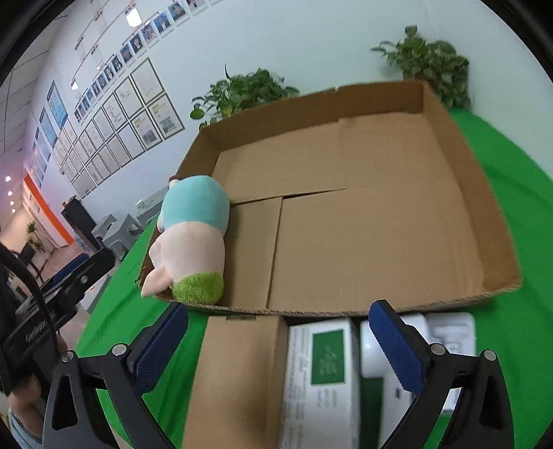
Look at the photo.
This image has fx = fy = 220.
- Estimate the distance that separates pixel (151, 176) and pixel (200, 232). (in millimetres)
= 1848
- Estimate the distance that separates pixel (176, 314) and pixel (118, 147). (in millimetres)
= 2146
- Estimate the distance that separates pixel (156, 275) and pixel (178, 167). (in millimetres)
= 1564
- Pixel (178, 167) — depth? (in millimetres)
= 1541
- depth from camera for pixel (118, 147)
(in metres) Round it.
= 1.52
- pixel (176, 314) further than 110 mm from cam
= No
